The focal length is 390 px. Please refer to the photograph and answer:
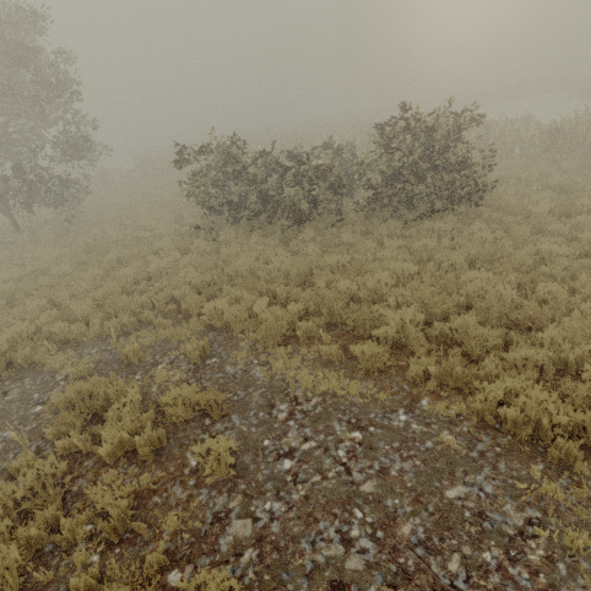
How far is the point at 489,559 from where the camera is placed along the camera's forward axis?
399 centimetres

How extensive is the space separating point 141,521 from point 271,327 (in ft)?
14.8

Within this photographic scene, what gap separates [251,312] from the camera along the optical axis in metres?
9.36

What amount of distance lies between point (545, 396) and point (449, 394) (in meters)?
1.31

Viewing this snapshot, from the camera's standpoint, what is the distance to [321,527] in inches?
176

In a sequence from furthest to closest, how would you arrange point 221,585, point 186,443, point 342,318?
point 342,318, point 186,443, point 221,585

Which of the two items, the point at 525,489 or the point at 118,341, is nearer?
the point at 525,489

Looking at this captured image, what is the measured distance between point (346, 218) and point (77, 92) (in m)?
13.5

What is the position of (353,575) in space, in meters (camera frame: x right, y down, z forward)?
(0.58, 2.82, 4.00)

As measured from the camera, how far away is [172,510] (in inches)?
193

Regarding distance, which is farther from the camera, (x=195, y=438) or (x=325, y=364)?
(x=325, y=364)

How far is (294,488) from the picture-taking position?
4.96 metres

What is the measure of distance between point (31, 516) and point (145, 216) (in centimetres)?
1540

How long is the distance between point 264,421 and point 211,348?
101 inches

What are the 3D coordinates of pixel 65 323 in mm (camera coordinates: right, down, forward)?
(-5665, 676, 9412)

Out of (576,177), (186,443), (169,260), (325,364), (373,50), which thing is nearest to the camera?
(186,443)

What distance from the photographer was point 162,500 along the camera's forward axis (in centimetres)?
503

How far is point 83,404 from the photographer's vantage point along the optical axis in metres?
6.65

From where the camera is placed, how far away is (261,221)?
15.1m

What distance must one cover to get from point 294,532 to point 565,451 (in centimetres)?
335

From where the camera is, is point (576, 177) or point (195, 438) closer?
point (195, 438)
